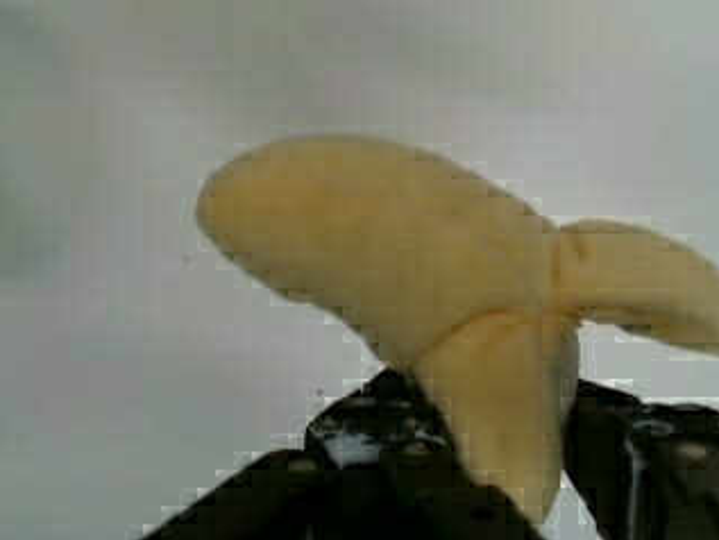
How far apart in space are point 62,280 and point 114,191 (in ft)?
0.15

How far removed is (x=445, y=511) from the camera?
3.41 inches

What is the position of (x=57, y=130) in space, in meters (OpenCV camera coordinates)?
(-0.130, -0.060, 0.298)

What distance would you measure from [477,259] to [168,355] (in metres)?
0.20

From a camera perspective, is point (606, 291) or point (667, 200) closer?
point (606, 291)

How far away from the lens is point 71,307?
1.005 ft

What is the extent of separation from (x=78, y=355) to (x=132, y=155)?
91mm

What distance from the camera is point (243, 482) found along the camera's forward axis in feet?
0.34

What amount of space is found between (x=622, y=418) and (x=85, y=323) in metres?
0.24

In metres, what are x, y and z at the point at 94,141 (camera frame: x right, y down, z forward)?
(-0.115, -0.055, 0.300)

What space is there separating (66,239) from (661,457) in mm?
262

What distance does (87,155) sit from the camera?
11.84 inches

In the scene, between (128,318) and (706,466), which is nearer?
(706,466)

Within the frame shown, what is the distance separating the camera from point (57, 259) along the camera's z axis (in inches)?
12.00

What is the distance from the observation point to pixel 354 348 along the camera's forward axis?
0.31m

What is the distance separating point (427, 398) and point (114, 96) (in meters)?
0.22

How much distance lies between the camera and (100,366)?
30.5 cm

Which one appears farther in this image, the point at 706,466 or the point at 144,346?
the point at 144,346

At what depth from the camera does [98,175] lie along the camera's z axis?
302 millimetres

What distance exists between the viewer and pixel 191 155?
304 mm

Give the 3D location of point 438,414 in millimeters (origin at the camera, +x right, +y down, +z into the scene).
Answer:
(15, 28, 134)
